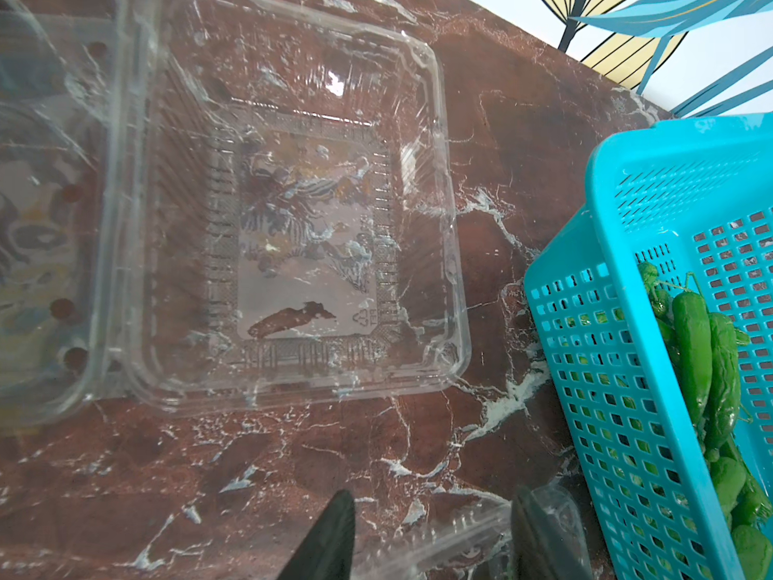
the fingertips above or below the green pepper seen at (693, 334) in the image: Below.
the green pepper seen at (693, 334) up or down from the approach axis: Down.
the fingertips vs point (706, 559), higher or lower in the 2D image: Higher.
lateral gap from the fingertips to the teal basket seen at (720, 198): 25 cm to the right.
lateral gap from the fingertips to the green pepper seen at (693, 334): 19 cm to the right.
